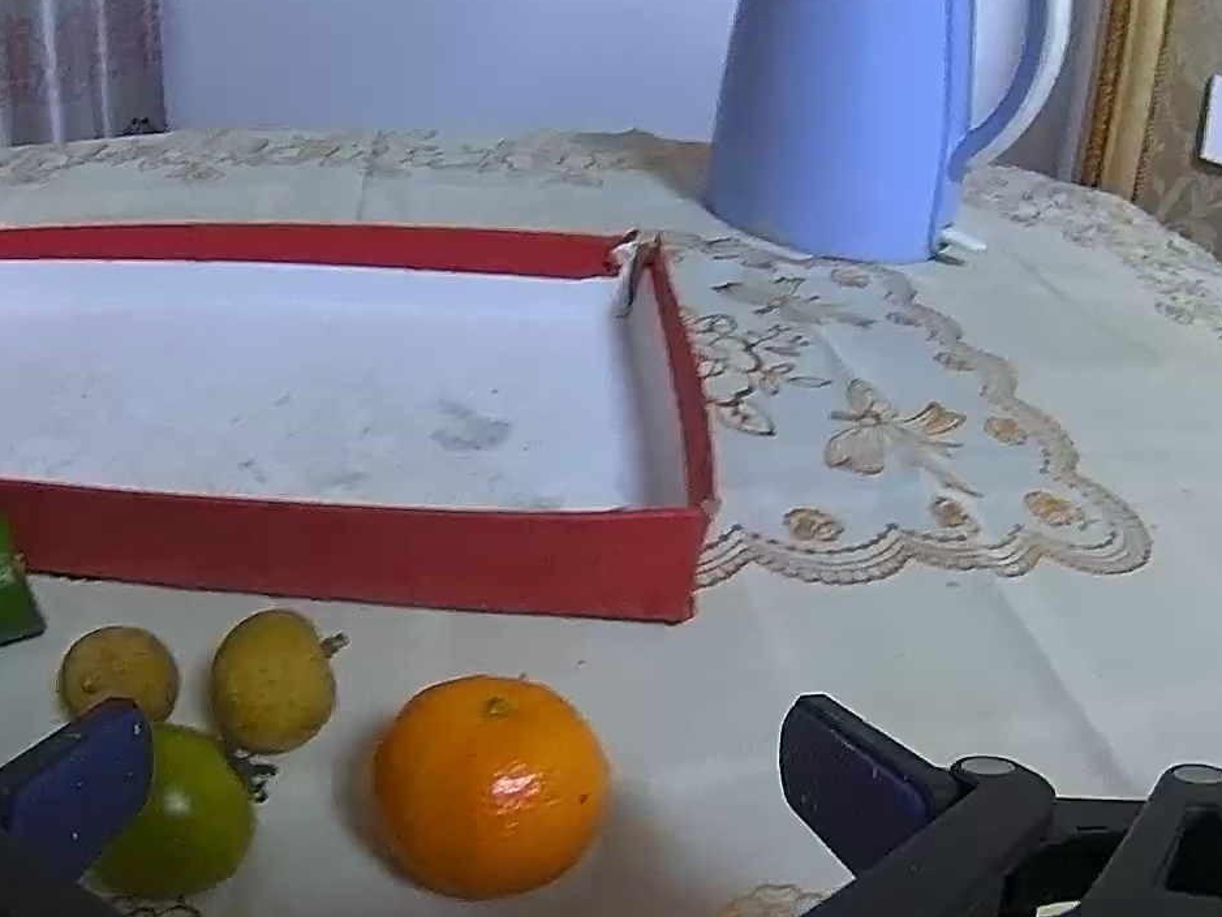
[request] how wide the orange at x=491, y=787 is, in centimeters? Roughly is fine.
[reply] 4
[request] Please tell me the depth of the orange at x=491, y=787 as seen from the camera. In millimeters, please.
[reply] 157
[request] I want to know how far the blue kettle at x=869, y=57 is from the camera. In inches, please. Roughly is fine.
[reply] 17
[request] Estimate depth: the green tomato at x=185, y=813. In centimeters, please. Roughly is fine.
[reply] 15
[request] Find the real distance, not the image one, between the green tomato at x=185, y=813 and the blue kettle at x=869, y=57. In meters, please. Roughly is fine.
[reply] 0.47
